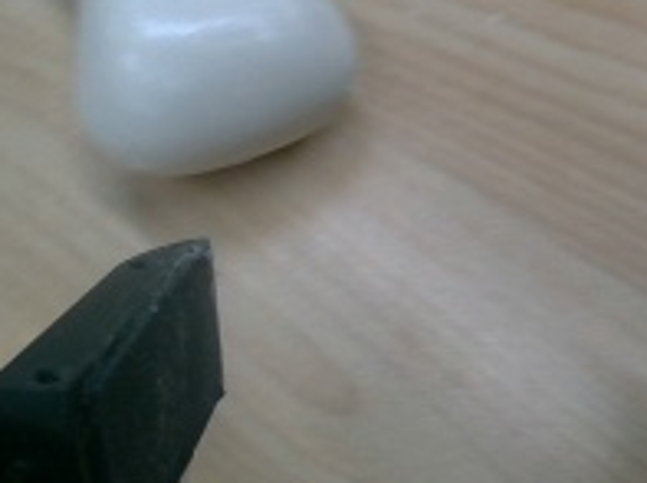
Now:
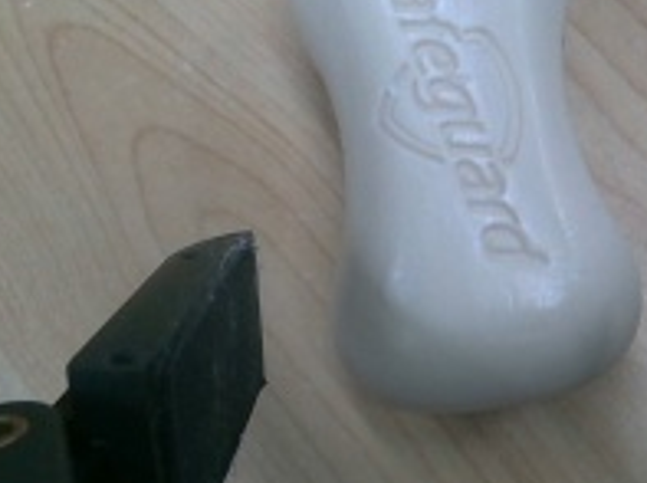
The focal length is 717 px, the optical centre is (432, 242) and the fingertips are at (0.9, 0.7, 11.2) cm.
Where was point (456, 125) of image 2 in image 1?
out of view
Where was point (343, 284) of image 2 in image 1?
[78, 70]
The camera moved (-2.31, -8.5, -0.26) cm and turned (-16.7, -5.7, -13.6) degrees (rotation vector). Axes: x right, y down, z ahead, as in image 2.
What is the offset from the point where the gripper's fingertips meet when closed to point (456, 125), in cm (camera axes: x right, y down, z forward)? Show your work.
In image 1: out of view, so can't triangulate
Depth ≈ 11.2 cm
Right of the camera = (x - centre x) * depth / focal length = (456 - 432) * 11.2 / 717 = 0.4 cm
Down from the camera = (y - centre y) * depth / focal length = (125 - 242) * 11.2 / 717 = -1.8 cm
From the fingertips = (right, down, depth) - fingertips = (0.4, -1.8, 11.2) - (0.9, 0.7, 11.2) = (-0.5, -2.5, 0.0) cm
Between the fingers? no
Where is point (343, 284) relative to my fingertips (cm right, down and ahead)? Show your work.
In image 1: (78, 70)
Lens distortion: small
Without the rotation = (78, 70) rotated by (16.7, 5.7, 13.6) degrees = (201, -242)
Shift in y = -242 - 284 = -526 px
Pixels from centre = -242 - 242 = -484 px
Depth = (focal length * move down - pixels from centre * move ahead) / shift = (717 * (-8.5) - (-484) * (-0.26)) / (-526) = (-6094.5 - 125.84) / (-526) = -6220.34 / (-526) = 11.8 cm
Right of the camera = (x - centre x) * depth / focal length = (343 - 432) * 11.8 / 717 = -1.5 cm
Down from the camera = (y - centre y) * depth / focal length = (284 - 242) * 11.8 / 717 = 0.7 cm
From the fingertips = (right, down, depth) - fingertips = (-1.5, 0.7, 11.8) - (0.9, 0.7, 11.2) = (-2.4, 0.0, 0.6) cm
Between the fingers? maybe
